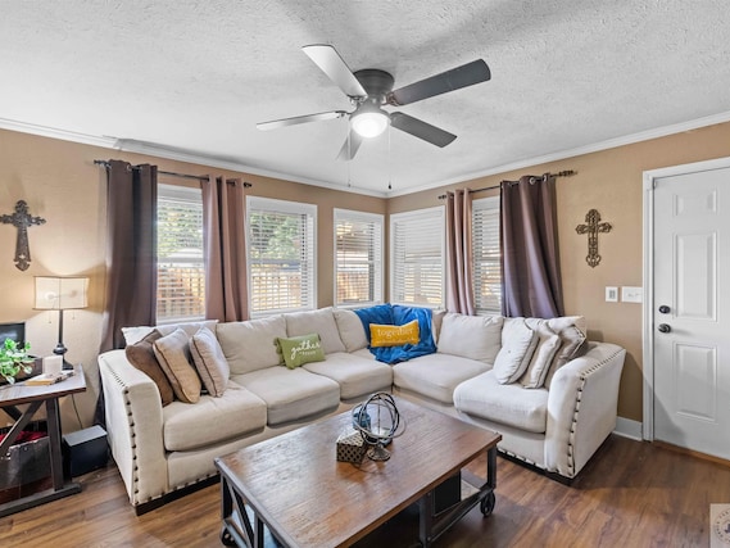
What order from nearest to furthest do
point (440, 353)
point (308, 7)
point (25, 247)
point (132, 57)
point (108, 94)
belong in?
point (308, 7)
point (132, 57)
point (108, 94)
point (25, 247)
point (440, 353)

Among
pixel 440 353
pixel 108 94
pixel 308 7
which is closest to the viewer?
pixel 308 7

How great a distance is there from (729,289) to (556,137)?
1.62 meters

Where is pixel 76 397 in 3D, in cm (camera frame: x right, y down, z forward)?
(-227, 97, 273)

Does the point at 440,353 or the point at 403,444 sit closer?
the point at 403,444

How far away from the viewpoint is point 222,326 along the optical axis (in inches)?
124

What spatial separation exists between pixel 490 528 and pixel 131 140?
12.2ft

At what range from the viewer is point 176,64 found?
1.85 meters

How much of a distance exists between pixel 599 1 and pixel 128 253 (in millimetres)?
3335

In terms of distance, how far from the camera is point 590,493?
7.54 feet

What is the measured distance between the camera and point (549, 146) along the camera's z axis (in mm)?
3267

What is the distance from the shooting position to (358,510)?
4.64ft

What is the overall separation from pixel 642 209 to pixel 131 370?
12.9 feet

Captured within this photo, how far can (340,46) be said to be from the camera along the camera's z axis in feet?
5.66

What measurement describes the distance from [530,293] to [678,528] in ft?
6.35

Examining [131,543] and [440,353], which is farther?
[440,353]

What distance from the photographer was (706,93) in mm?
2323

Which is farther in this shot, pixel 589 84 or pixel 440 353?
pixel 440 353

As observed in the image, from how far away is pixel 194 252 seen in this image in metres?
3.37

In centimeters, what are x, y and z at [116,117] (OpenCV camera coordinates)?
(-175, -110, 245)

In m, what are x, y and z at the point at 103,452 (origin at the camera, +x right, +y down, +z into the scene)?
(-1.83, 1.25, 2.44)

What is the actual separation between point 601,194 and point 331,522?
3265 mm

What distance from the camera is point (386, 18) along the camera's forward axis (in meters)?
1.54
